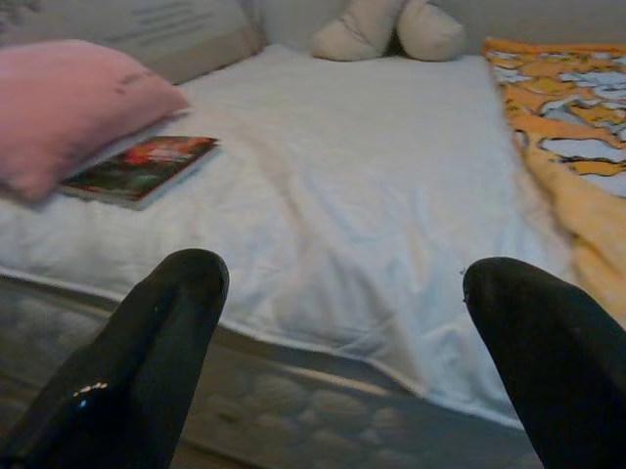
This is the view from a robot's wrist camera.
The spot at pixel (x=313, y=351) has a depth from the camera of 39.3 cm.
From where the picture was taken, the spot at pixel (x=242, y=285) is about 42.1 cm away.
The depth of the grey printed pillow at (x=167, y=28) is 99.7 cm.
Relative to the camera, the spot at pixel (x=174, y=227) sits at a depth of 48.7 cm.
